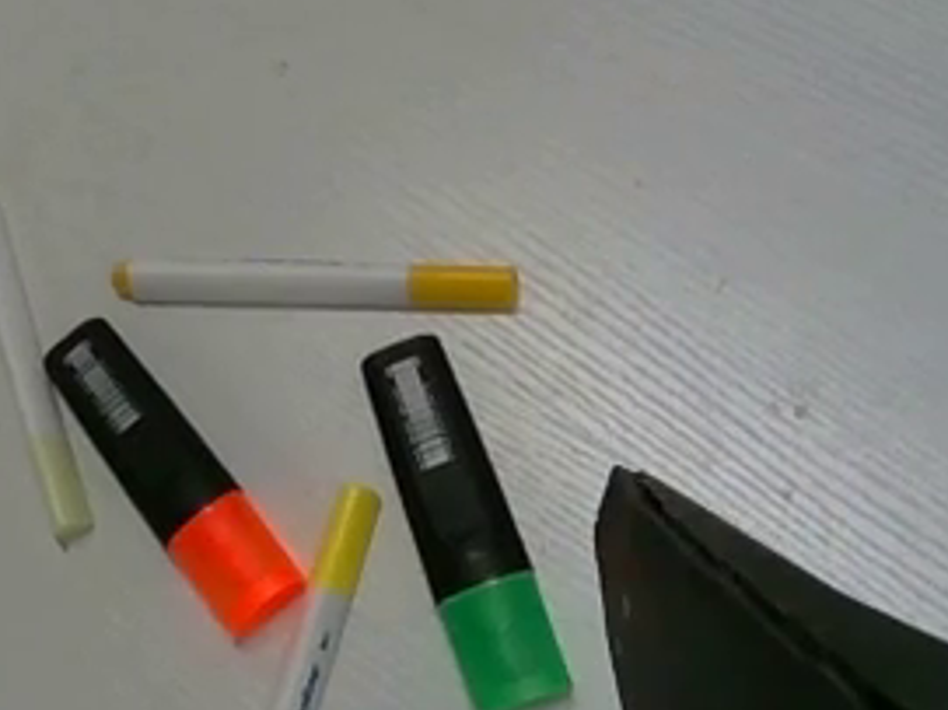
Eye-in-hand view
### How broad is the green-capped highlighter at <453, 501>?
approx. 2.5 cm

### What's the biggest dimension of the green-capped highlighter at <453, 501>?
approx. 10.5 cm

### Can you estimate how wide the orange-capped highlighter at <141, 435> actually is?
approx. 2.6 cm

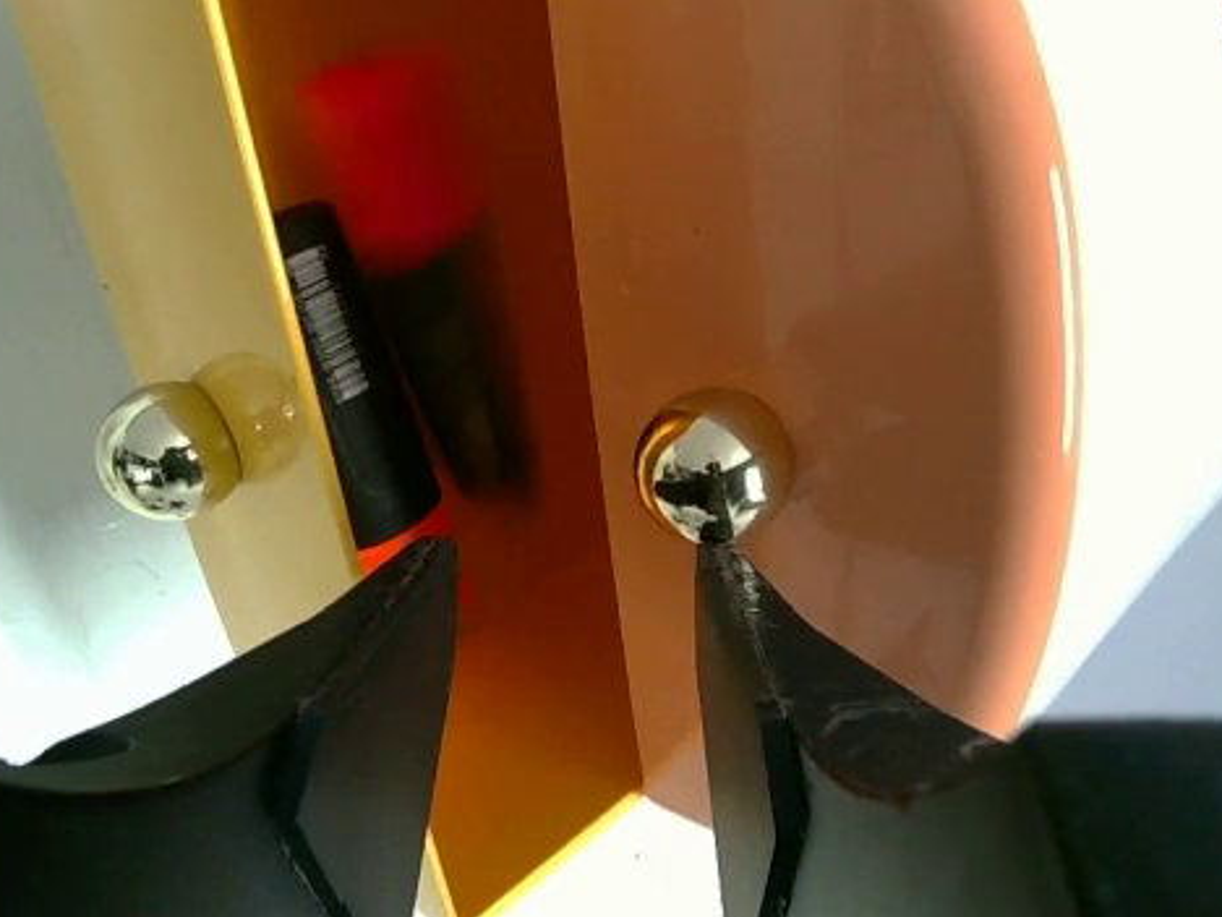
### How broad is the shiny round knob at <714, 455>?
approx. 2.2 cm

